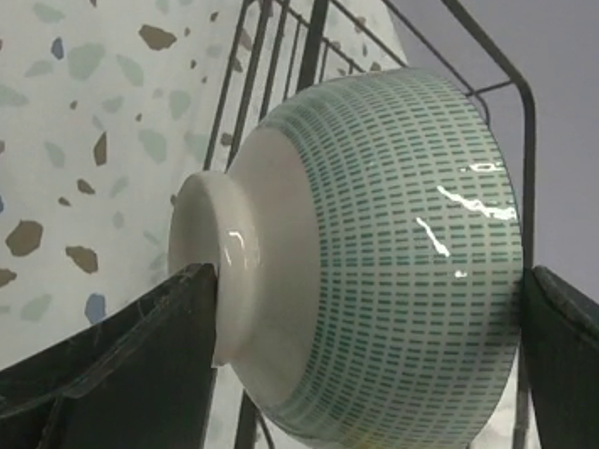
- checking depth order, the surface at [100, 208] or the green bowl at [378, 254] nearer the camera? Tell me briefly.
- Looks like the green bowl at [378, 254].
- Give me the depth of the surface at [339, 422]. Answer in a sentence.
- It's roughly 5.8 inches from the lens.
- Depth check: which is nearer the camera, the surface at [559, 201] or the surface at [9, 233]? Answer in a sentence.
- The nearer one is the surface at [9, 233].
